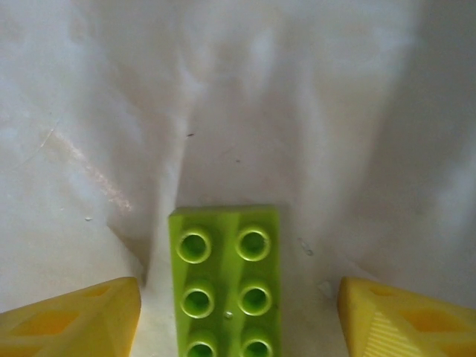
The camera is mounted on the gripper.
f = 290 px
In the wrist camera image, pointing straight at the lime lego @ <227, 282> requires the gripper to move up.
The left/right displacement of the lime lego @ <227, 282> relative to the tool tip is 0.4 centimeters left.
